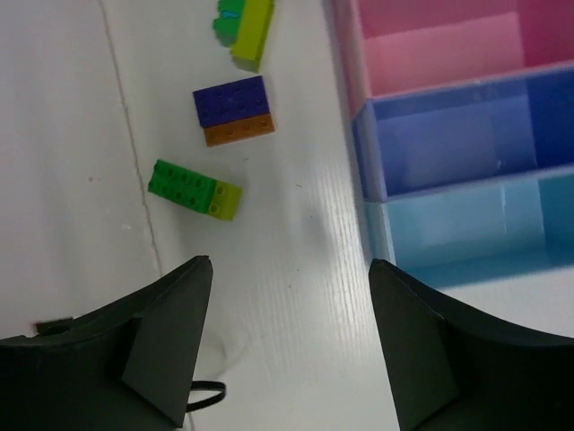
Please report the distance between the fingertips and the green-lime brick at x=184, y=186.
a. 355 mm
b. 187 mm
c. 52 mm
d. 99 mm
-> b. 187 mm
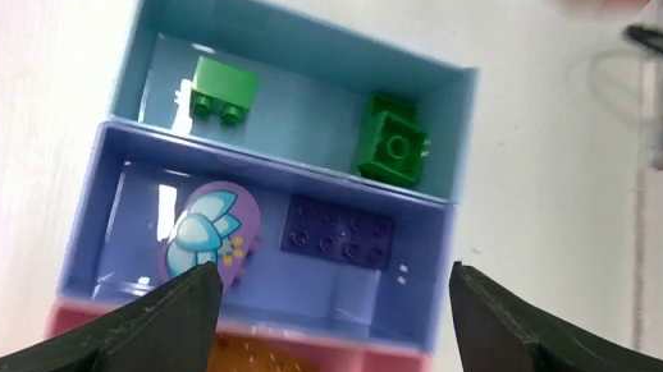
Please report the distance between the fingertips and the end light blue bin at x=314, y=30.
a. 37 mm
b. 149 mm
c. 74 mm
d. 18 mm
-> b. 149 mm
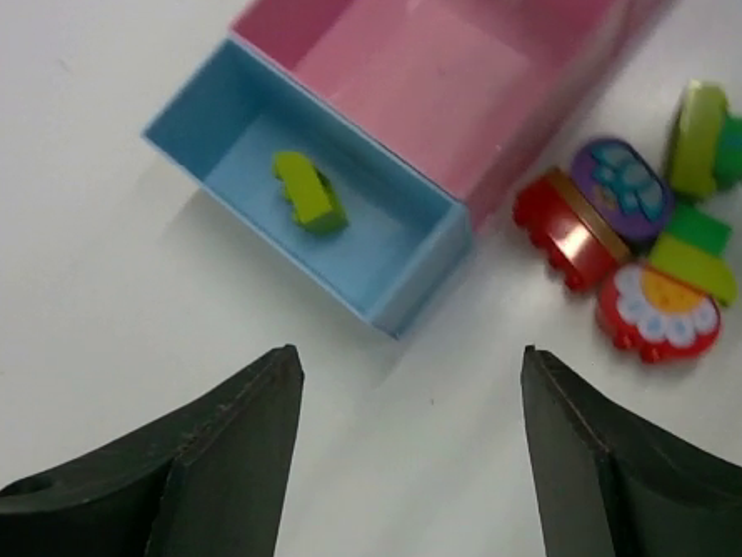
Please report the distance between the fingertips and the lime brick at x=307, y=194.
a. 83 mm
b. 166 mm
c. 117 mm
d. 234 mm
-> d. 234 mm
